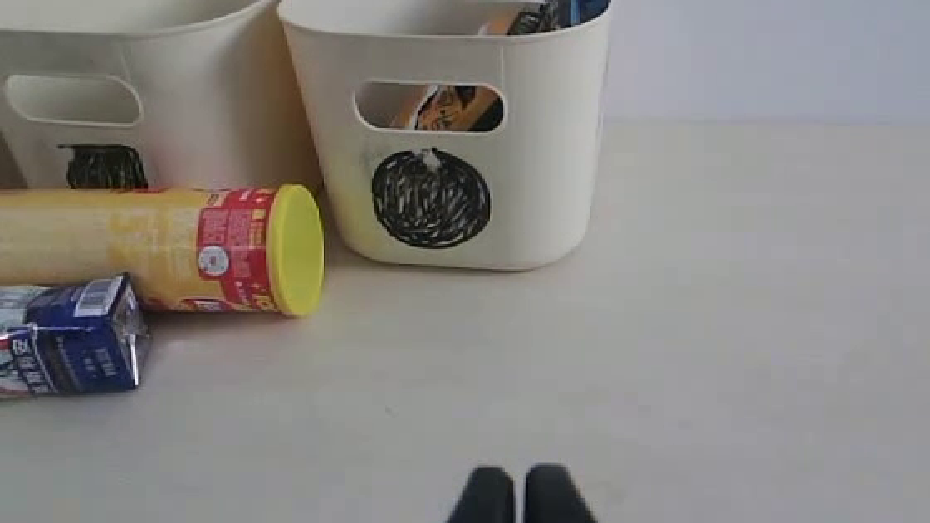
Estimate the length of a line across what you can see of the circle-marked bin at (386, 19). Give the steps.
Physical size ≈ 16.1 cm
Opposite edges: (306, 105), (602, 105)
Size in the image = 602 - 306 = 296 px
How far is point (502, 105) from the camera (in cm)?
43.3
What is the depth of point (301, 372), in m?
0.417
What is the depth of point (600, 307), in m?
0.455
